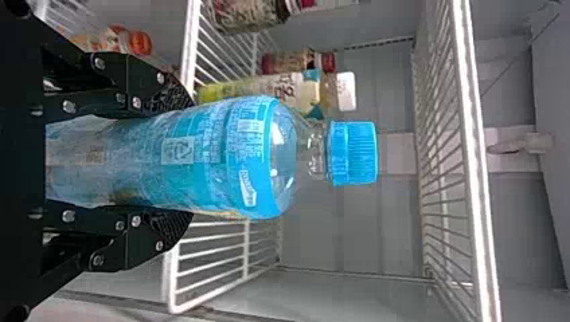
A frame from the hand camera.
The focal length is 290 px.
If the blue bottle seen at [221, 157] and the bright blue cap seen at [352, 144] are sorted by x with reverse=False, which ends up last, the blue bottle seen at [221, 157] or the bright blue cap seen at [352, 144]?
the bright blue cap
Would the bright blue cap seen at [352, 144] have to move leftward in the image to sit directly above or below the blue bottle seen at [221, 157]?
yes
